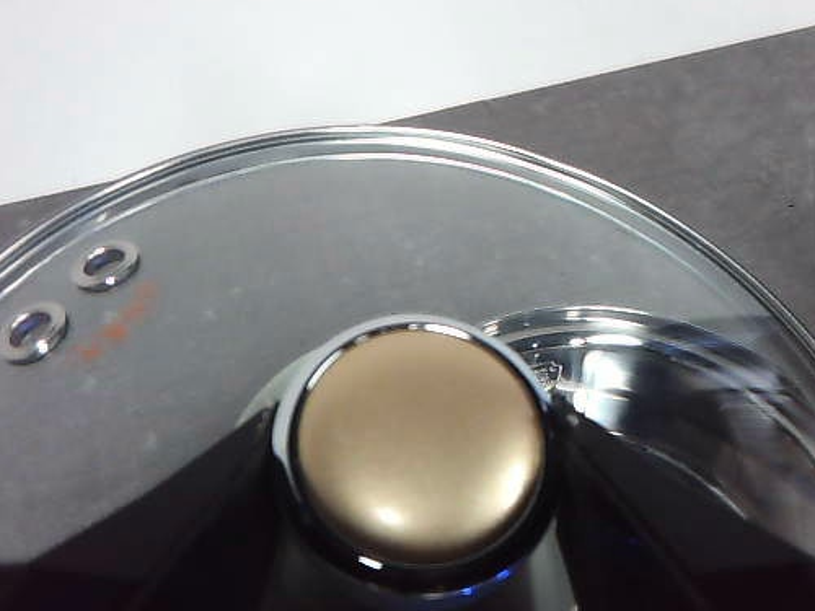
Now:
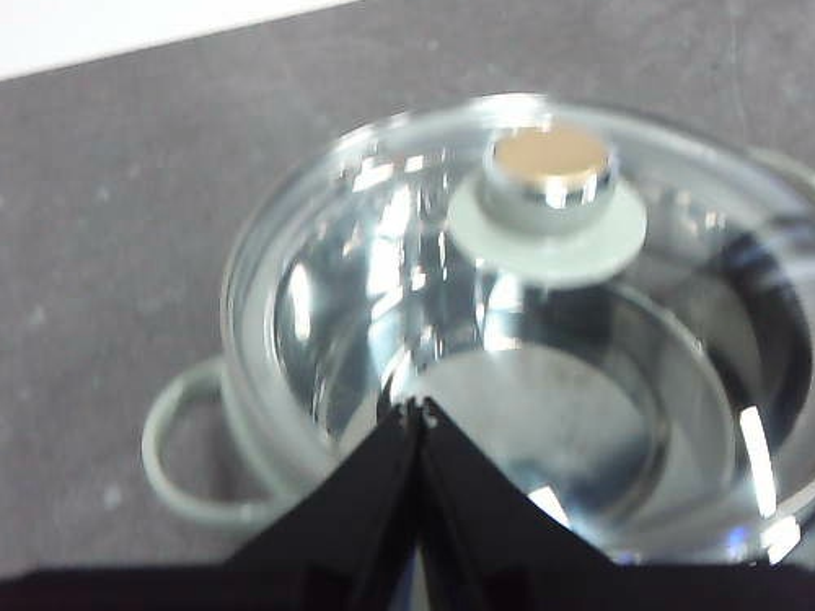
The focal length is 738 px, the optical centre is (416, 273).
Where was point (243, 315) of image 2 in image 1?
hidden
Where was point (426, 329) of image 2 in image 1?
hidden
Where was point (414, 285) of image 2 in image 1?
hidden
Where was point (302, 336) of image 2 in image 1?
hidden
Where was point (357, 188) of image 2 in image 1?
hidden
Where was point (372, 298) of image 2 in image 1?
hidden
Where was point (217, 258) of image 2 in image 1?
hidden
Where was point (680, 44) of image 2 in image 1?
[757, 177]
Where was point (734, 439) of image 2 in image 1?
out of view
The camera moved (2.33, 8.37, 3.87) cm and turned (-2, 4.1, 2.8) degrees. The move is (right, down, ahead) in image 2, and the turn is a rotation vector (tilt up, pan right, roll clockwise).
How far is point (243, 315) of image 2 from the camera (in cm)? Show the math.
In image 1: hidden, so can't triangulate
Depth by eye ≈ 28.2 cm
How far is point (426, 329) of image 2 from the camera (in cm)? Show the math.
In image 1: hidden, so can't triangulate
Depth by eye ≈ 39.0 cm
